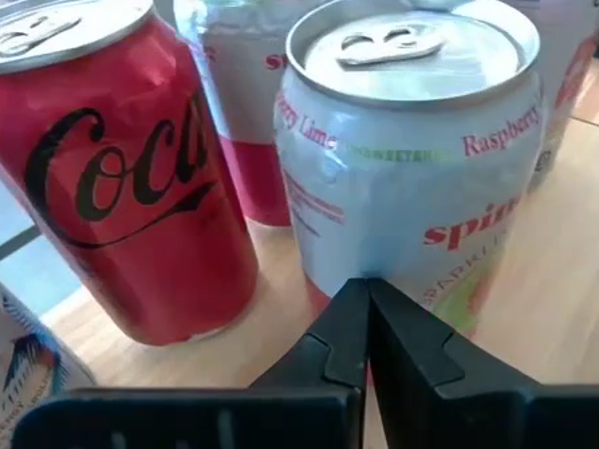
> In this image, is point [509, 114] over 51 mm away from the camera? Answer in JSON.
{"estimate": true}
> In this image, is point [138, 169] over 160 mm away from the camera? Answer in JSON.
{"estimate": false}
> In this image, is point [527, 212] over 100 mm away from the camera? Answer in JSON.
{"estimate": true}
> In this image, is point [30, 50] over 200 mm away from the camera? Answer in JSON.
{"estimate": false}
